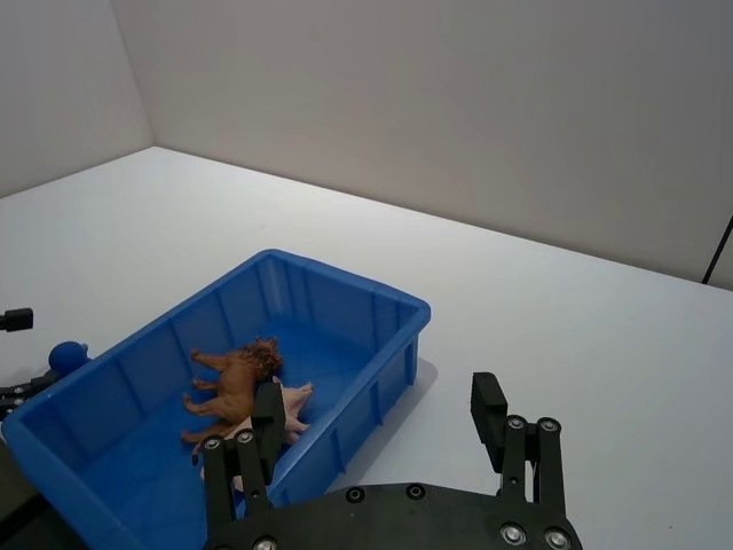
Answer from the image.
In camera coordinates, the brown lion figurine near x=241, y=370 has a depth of 35 centimetres.
